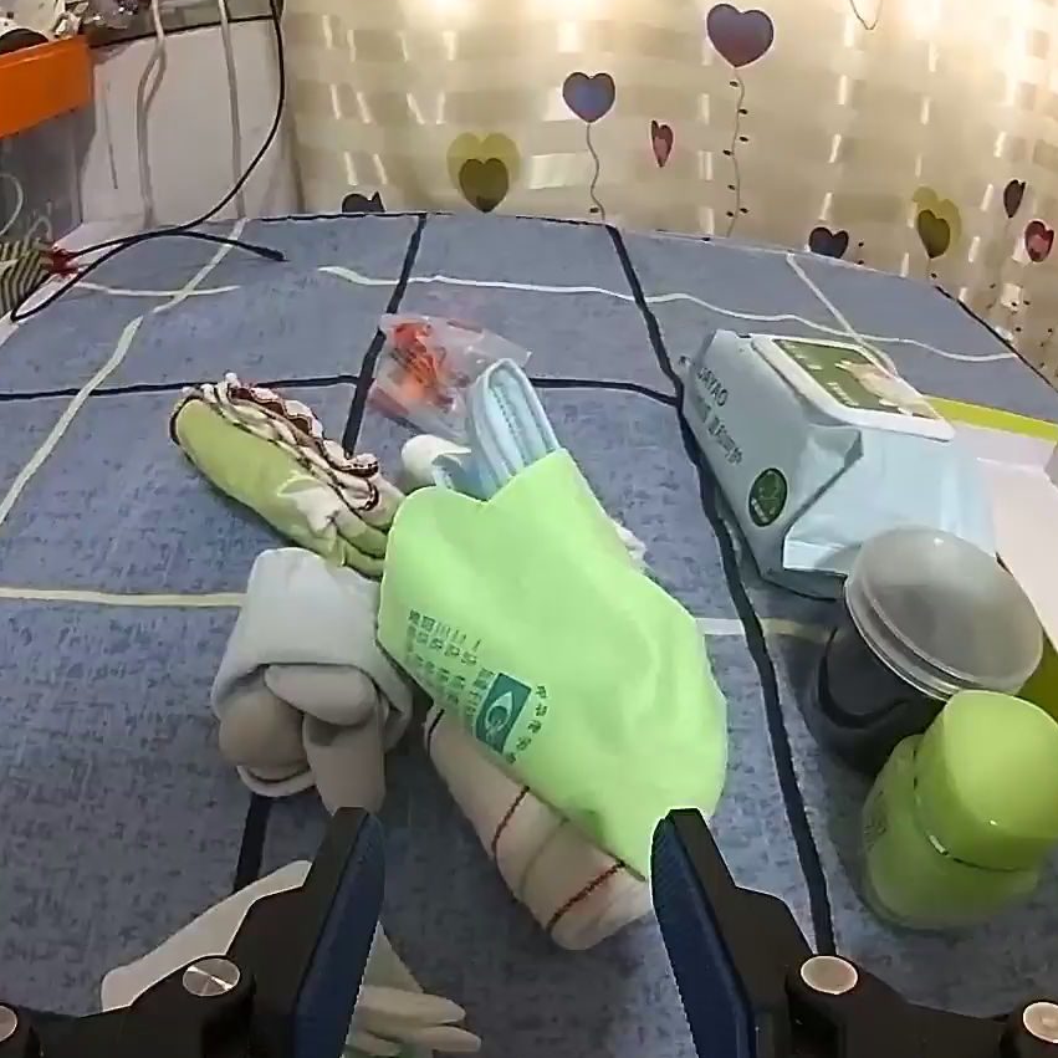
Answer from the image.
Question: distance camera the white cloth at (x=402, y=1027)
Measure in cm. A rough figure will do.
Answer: 14cm

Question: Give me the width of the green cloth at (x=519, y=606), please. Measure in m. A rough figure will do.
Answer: 0.06m

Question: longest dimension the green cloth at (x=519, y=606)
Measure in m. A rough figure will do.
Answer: 0.11m

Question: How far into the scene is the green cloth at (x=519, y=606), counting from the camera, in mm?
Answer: 183mm

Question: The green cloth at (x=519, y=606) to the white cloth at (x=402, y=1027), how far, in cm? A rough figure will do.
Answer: 10cm

